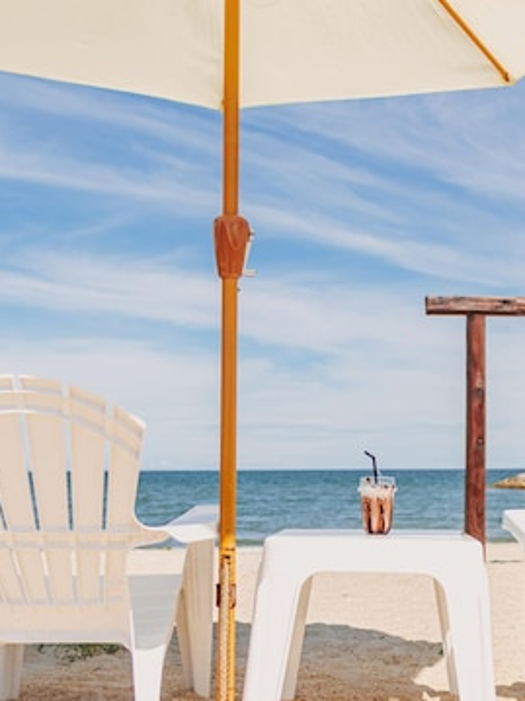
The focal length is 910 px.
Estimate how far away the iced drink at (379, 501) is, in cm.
278.9
